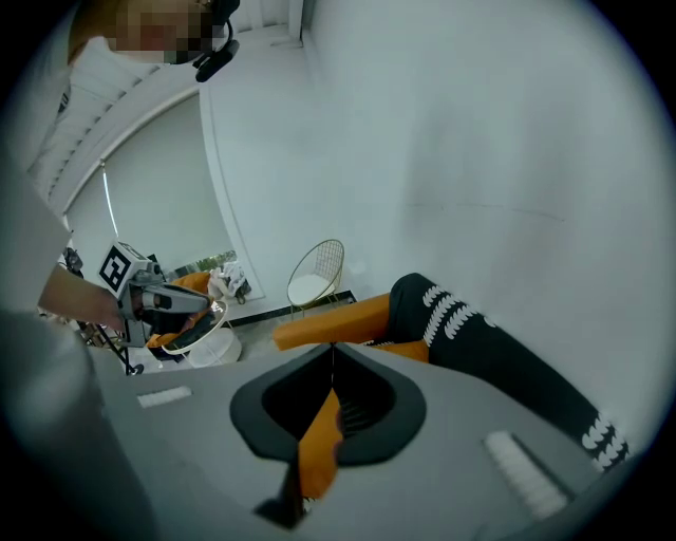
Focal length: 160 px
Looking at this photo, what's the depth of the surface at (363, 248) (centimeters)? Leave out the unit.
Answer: 108.8
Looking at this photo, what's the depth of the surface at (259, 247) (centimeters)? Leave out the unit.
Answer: 126.1
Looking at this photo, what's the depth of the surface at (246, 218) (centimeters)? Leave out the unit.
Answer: 114.9
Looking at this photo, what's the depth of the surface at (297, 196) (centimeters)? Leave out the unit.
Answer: 115.8
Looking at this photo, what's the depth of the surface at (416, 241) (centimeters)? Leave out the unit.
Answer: 54.7
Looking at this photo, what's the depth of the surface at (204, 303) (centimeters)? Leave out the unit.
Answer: 20.2
